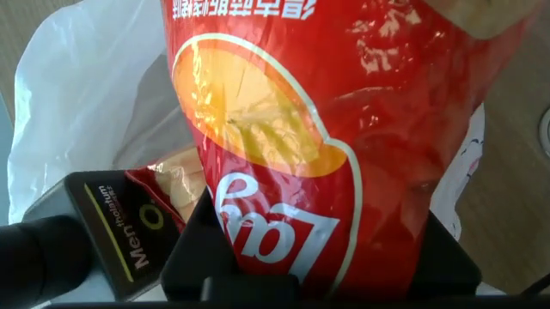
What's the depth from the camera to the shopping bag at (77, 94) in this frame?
Approximately 19.1 cm.
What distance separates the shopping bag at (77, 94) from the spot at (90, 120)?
Roughly 1.9 cm.
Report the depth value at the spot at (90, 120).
Close to 19.2 cm.
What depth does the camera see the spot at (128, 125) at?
I'd estimate 19.8 cm.
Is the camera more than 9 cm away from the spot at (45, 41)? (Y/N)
Y
